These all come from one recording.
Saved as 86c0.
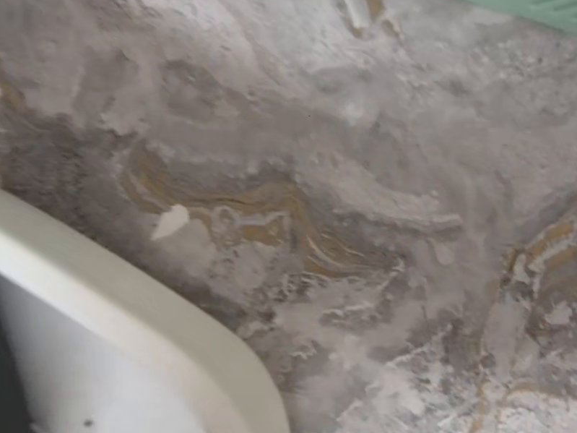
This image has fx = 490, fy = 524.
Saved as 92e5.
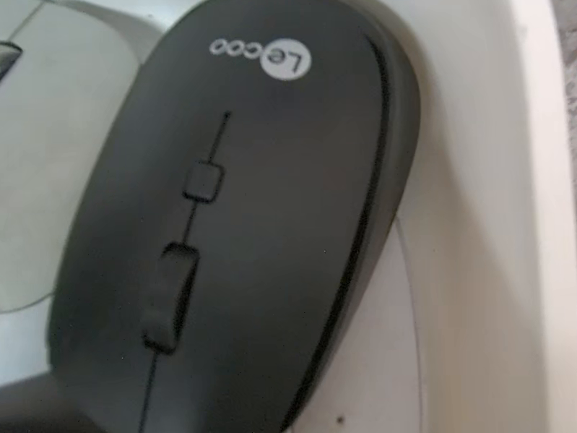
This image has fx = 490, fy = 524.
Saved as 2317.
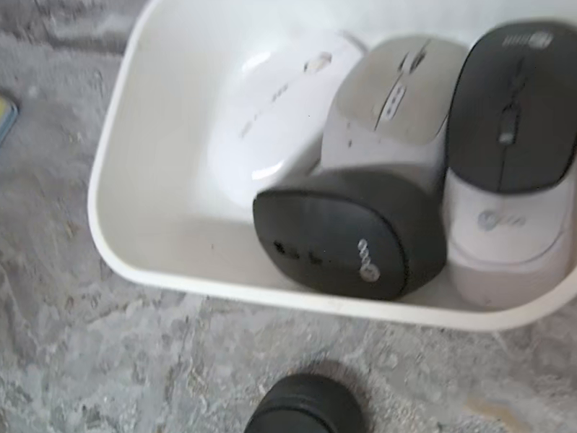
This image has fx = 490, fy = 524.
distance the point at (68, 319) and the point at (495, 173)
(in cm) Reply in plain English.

The 3D distance between the point at (68, 319) and the point at (495, 173) comes to 29.0 centimetres.

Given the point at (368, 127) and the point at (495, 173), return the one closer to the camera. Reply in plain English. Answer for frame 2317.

Looking at the point at (368, 127) and the point at (495, 173), what sits nearer the lens is the point at (495, 173).

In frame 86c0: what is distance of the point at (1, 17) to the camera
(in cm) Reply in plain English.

The camera depth at the point at (1, 17) is 17.8 centimetres.

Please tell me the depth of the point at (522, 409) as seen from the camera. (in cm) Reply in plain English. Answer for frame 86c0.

Looking through the camera, the point at (522, 409) is about 13.6 centimetres away.

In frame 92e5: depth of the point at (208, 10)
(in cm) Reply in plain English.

The point at (208, 10) lies at roughly 10.9 centimetres from the camera.

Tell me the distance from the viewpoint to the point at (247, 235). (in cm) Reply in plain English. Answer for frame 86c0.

The distance between the camera and the point at (247, 235) comes out to 15.7 centimetres.

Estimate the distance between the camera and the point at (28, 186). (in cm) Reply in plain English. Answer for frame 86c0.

The estimated depth of the point at (28, 186) from the camera is 17.3 centimetres.

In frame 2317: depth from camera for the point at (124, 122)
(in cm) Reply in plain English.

The point at (124, 122) is at a depth of 28.0 centimetres.

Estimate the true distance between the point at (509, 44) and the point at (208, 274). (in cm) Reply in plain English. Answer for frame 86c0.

The segment joining the point at (509, 44) and the point at (208, 274) has a length of 11.5 centimetres.

